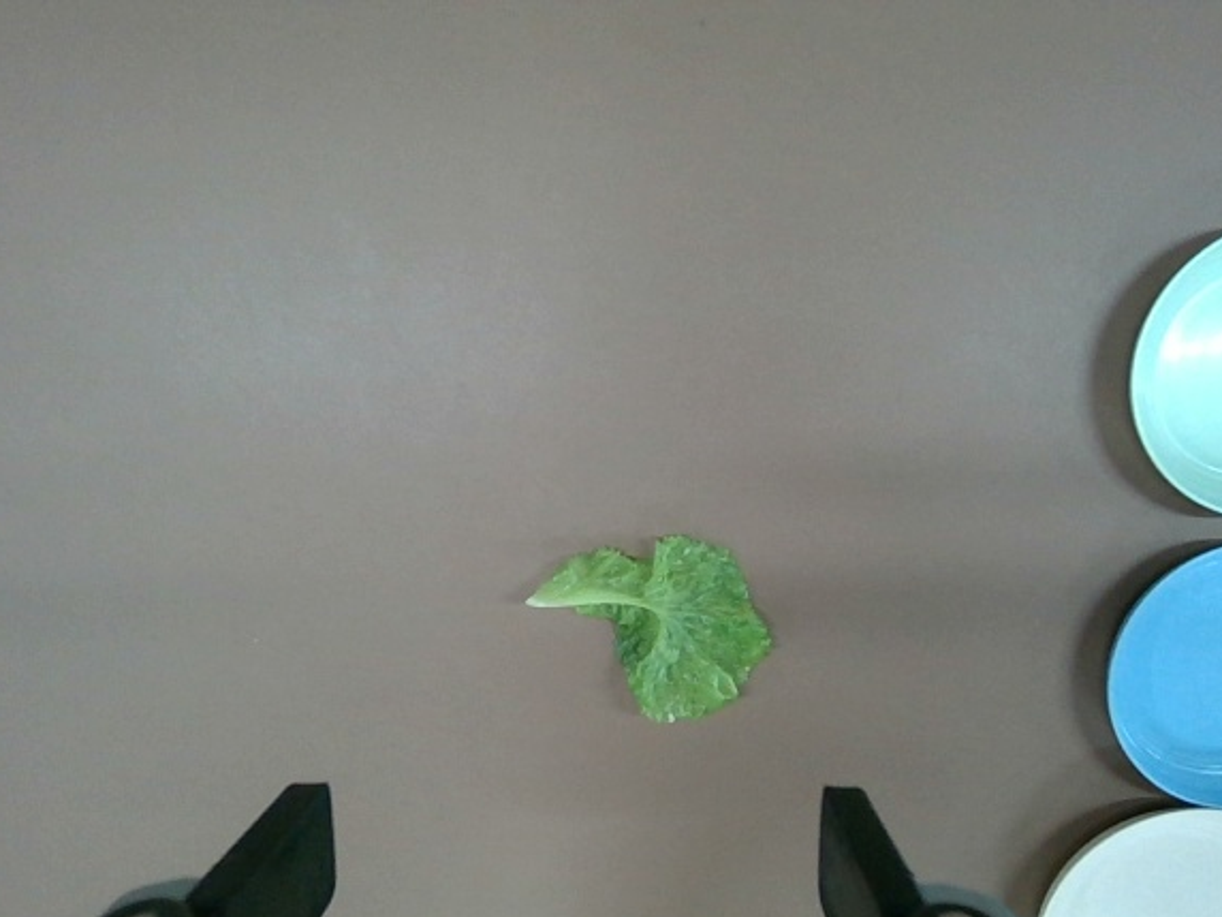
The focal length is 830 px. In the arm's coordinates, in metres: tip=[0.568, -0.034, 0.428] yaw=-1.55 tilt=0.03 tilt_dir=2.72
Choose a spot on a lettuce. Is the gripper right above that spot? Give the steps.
Lettuce: at (691, 629)
Where the gripper would land: (623, 537)
Error right in the image: about 0.047 m
Error up in the image: about -0.065 m
Image right, in the arm's axes = (cos(yaw), sin(yaw)) = (cos(-1.55), sin(-1.55)) = (0.021, -1.000)
Image up, in the arm's axes = (-sin(yaw), cos(yaw)) = (1.000, 0.021)
Move = error right * image right + error up * image up = 0.047 * (0.021, -1.000) + (-0.065) * (1.000, 0.021) = (-0.064, -0.048) m
Goal = tip + move = (0.568, -0.034) + (-0.064, -0.048) = (0.504, -0.082) m
Length of the move = sqrt((-0.064)^2 + (-0.048)^2) = 0.080 m
Lined up (within 0.02 m)? 0.080 >= 0.02, so no
